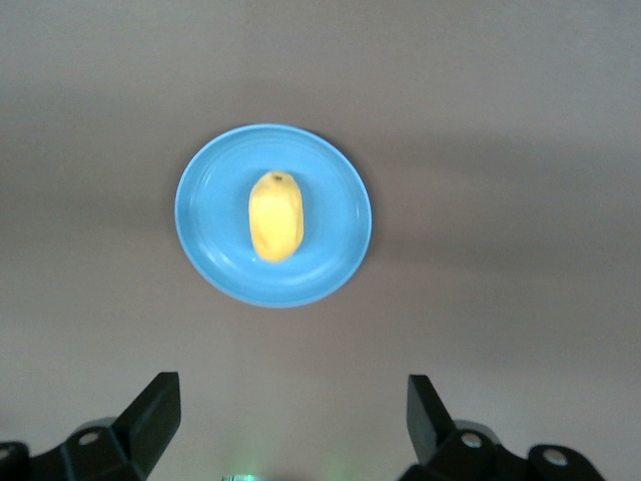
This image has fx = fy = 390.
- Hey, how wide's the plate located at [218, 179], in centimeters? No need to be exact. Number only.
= 20
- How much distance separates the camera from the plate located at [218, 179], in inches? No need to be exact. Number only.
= 15
